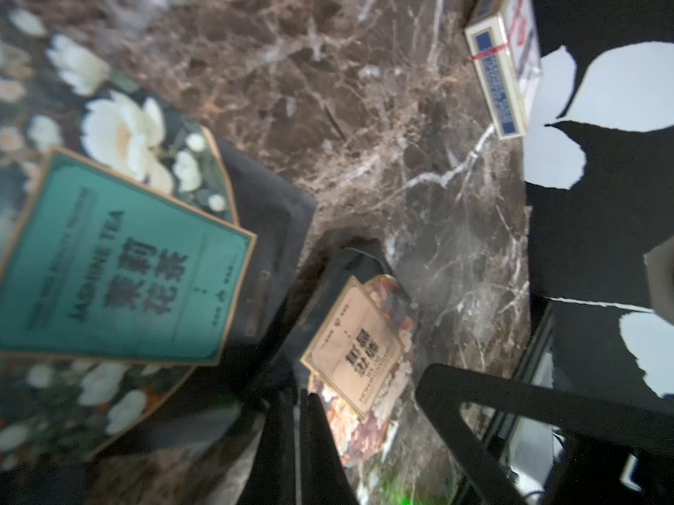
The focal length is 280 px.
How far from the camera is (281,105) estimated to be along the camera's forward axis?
0.091 metres

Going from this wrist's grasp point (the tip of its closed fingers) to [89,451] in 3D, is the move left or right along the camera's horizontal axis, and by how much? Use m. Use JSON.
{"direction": "left", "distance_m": 0.045}

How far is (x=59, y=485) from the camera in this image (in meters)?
0.056

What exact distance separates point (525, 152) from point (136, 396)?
0.430m

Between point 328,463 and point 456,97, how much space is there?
0.626ft

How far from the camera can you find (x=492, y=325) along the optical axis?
0.261 meters

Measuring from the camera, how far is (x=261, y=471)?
6.3 cm

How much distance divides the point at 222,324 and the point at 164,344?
16mm

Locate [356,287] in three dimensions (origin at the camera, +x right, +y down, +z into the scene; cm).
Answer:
(0.6, 1.1, 10.2)

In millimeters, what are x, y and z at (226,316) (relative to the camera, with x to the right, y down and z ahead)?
(-33, 18, 81)

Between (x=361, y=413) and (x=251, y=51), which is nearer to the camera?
(x=251, y=51)

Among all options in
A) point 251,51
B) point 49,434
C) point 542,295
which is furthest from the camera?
point 542,295

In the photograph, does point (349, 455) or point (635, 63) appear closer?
point (349, 455)

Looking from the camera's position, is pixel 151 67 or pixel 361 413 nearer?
pixel 151 67

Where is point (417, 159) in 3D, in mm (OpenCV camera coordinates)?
(41, -46, 154)

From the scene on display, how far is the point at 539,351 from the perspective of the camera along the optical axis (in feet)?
1.268

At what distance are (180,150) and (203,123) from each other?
0.010 metres

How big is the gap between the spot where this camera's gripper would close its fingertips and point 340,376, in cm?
1.5

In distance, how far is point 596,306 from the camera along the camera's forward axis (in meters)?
0.390

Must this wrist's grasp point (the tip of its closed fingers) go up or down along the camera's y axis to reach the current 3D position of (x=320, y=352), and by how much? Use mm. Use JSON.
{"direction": "up", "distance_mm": 18}

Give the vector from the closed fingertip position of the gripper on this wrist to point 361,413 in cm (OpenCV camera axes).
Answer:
(2.0, 0.8, 1.2)

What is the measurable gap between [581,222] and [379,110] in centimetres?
35.1

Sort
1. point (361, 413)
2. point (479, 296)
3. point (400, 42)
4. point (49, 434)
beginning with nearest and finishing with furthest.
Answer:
point (49, 434), point (361, 413), point (400, 42), point (479, 296)

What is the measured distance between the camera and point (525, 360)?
1.144ft

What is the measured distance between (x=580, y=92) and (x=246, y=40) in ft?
1.223

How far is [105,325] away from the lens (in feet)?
0.194

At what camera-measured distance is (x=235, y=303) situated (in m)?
0.083
